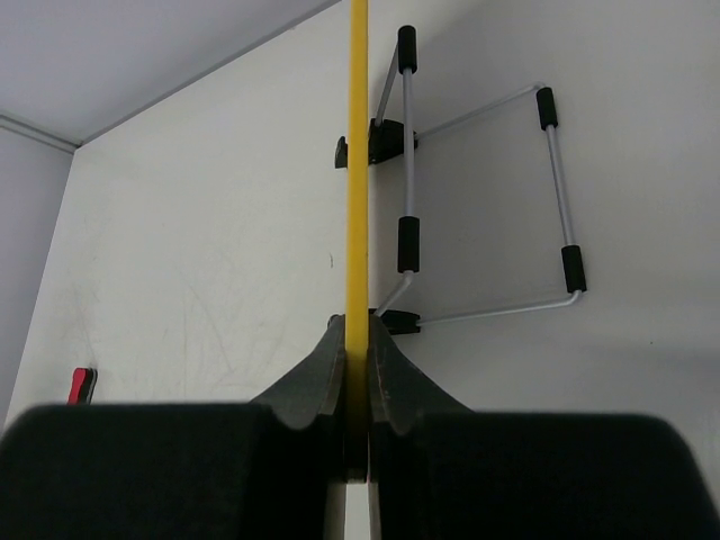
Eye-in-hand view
Prompt: Next: the surface at <126, 379> or the surface at <476, 334>, which is closer to the camera?
Response: the surface at <476, 334>

